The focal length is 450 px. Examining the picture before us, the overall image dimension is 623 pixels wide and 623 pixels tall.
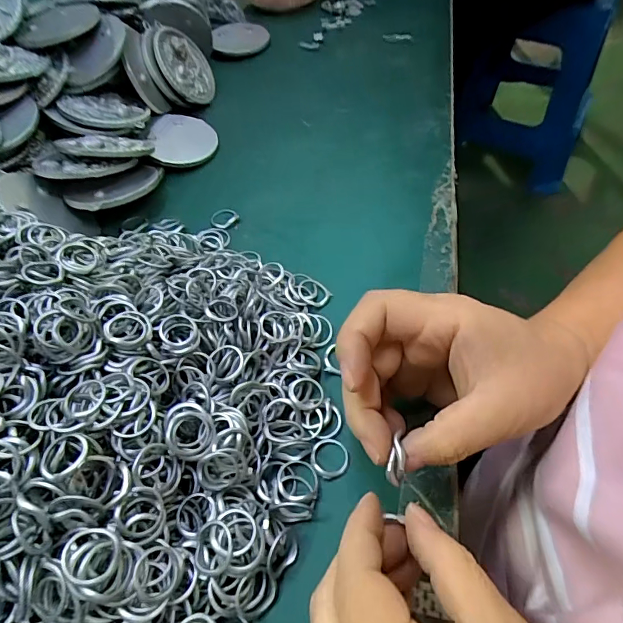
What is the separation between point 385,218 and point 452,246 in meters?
0.058

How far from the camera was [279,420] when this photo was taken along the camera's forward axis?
252mm

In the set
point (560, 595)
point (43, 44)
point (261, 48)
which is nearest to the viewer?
point (560, 595)

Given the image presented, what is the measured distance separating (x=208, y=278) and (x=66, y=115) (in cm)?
21.1

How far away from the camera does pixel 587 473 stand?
0.184m

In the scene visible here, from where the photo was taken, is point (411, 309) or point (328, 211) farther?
point (328, 211)

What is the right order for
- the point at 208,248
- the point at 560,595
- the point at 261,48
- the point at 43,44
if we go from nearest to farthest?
the point at 560,595 → the point at 208,248 → the point at 43,44 → the point at 261,48

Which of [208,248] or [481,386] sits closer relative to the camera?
[481,386]

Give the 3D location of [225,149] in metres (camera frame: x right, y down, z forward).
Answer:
(-0.082, -0.155, 0.427)

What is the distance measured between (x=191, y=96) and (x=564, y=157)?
117.2 cm

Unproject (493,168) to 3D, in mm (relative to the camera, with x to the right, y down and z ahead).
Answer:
(546, -428, 1344)

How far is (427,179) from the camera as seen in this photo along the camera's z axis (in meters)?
0.379

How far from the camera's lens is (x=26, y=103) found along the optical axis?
36.0cm

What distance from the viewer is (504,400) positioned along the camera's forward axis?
7.47 inches

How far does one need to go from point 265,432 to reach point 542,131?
127.6cm

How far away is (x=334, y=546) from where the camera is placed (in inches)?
8.72

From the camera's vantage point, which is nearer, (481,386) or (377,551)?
(377,551)

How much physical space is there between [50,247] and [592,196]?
1.589 metres

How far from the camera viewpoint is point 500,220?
51.07 inches

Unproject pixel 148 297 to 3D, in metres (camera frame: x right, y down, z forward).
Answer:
(-0.096, -0.008, 0.265)

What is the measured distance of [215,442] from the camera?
0.219 meters

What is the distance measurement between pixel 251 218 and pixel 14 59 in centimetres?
22.8

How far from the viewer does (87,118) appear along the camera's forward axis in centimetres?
37.6
